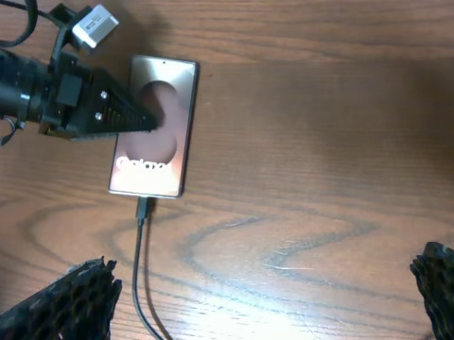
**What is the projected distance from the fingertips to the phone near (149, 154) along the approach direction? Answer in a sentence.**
The remaining forward travel before the fingers are even with the phone near (149, 154) is 24.9 centimetres.

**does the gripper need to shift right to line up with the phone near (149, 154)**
No.

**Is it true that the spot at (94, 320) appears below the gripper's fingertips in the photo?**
Yes.

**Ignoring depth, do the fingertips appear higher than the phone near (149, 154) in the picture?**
No.

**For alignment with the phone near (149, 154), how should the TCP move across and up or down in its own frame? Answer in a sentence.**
The alignment correction needed for the phone near (149, 154) in the gripper's own frame is 12.1 centimetres left and 5.8 centimetres down.

